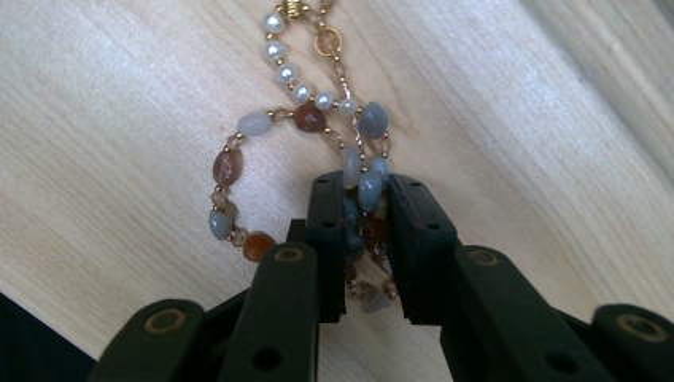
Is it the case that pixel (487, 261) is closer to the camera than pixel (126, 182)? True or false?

true

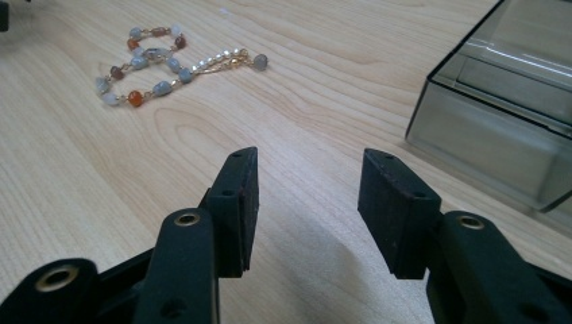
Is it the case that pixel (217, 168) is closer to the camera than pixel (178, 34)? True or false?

true

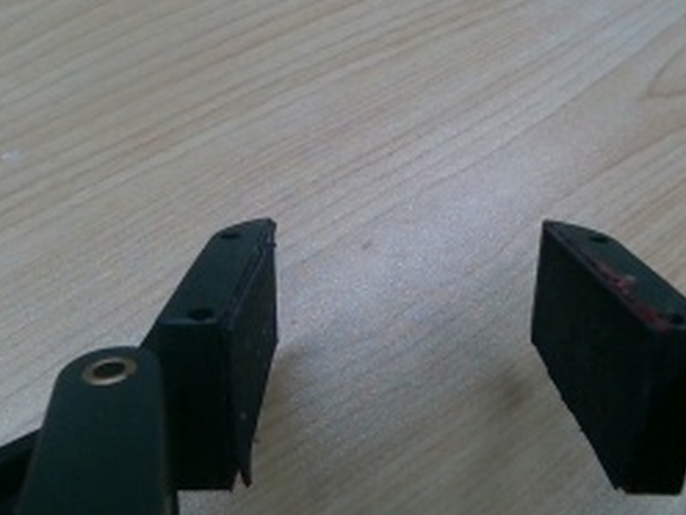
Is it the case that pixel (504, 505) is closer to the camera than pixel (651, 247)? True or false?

true

